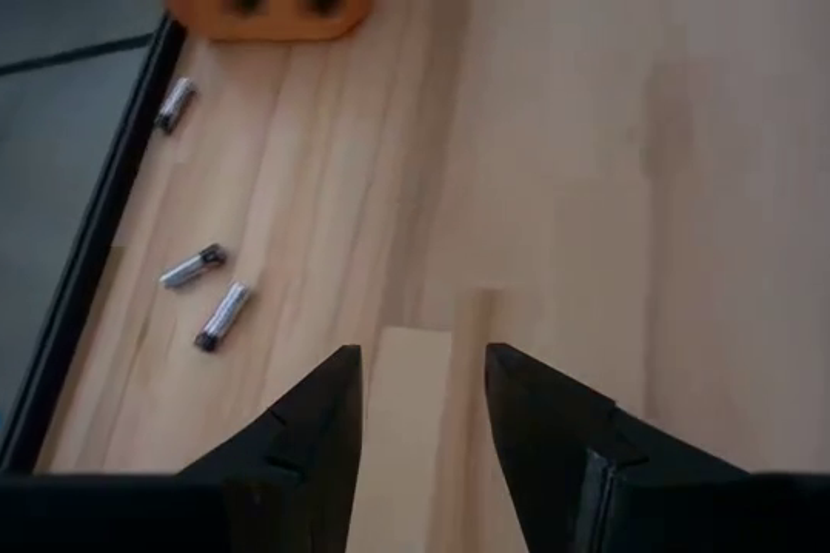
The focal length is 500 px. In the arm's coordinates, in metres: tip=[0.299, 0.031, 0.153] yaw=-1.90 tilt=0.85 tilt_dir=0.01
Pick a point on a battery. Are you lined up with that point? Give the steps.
Battery: at (180, 91)
Going straight down, the gripper lands at: (506, 448)
Offset right in the image: about -0.235 m
Offset up in the image: about 0.296 m
Image right, in the arm's axes = (cos(yaw), sin(yaw)) = (cos(-1.90), sin(-1.90)) = (-0.323, -0.946)
Image up, in the arm's axes = (-sin(yaw), cos(yaw)) = (0.946, -0.323)
Move = offset right * image right + offset up * image up = -0.235 * (-0.323, -0.946) + 0.296 * (0.946, -0.323) = (0.356, 0.127) m
Target = tip + move = (0.299, 0.031) + (0.356, 0.127) = (0.655, 0.158) m
Length of the move = sqrt(0.356^2 + 0.127^2) = 0.378 m
Lined up (within 0.02 m)? 0.378 >= 0.02, so no
